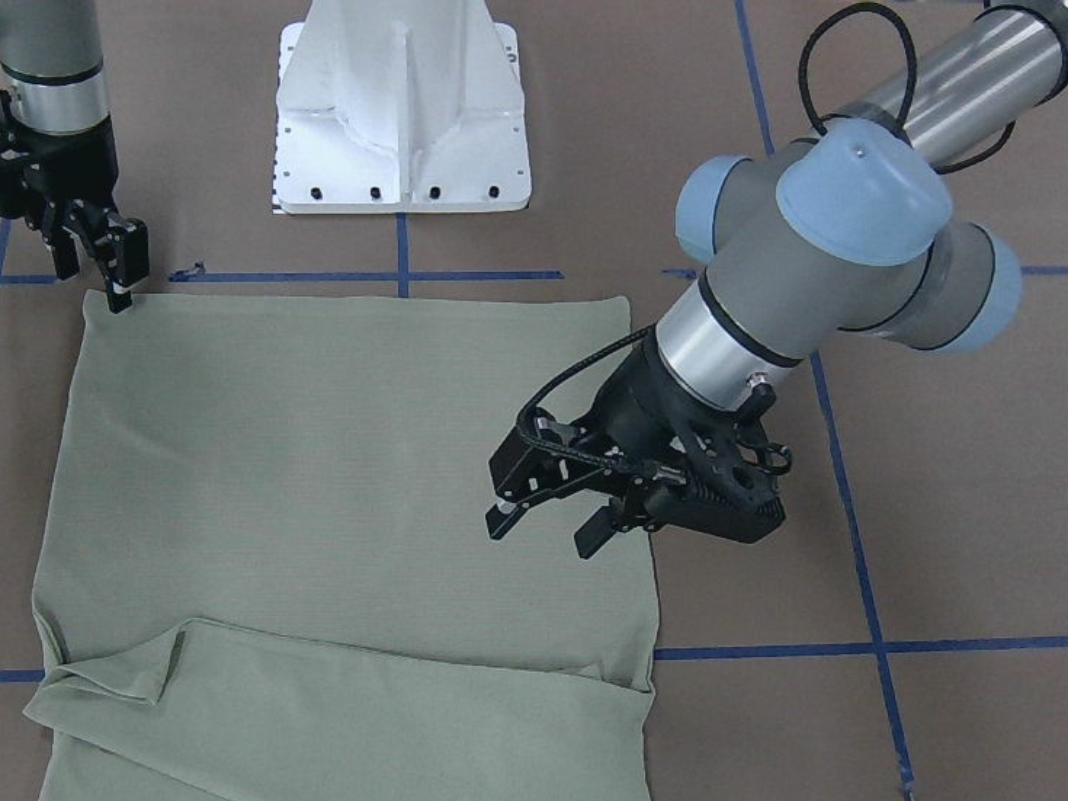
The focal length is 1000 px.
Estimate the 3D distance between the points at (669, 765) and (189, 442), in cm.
50.5
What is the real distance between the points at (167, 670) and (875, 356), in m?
0.722
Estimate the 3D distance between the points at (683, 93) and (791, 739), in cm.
72.6
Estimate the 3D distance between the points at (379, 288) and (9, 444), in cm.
37.3
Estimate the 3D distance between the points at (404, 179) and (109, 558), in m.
0.470
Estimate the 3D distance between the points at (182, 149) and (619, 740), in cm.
75.8
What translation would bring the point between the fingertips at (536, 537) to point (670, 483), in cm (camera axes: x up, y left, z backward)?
2.9, -6.0, 17.5
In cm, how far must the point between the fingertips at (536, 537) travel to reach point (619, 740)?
19.2
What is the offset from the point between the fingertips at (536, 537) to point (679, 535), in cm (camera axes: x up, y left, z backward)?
0.0, -13.7, -18.4
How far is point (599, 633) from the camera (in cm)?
84.8
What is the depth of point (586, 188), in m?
1.062
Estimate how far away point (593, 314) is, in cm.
97.6
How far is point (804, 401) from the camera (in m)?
0.963
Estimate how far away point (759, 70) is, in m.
1.137
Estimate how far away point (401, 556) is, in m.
0.873
